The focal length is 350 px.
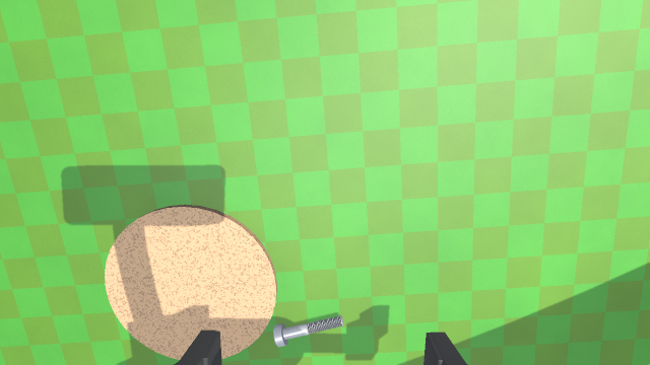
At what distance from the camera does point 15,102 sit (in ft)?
0.554

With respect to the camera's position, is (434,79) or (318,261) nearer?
(434,79)

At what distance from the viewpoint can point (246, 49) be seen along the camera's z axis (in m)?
0.161

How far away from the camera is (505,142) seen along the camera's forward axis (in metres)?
0.169

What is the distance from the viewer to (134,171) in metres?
0.176

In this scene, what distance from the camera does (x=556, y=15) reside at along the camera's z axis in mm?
155

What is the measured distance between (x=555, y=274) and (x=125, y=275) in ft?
0.754

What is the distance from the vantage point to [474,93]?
0.538 feet

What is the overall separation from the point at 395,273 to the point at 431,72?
10.4cm

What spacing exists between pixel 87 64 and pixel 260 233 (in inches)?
4.57

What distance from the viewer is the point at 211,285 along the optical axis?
18.5 centimetres

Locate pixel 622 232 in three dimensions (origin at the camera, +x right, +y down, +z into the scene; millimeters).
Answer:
(154, 26, 179)

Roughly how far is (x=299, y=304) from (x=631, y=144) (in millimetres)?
186

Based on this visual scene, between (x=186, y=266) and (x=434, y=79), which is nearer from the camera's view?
(x=434, y=79)

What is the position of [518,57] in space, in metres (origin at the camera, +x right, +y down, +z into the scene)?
(0.090, -0.058, 0.160)

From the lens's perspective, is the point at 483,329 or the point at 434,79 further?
the point at 483,329

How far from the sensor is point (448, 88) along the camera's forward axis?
0.537 feet
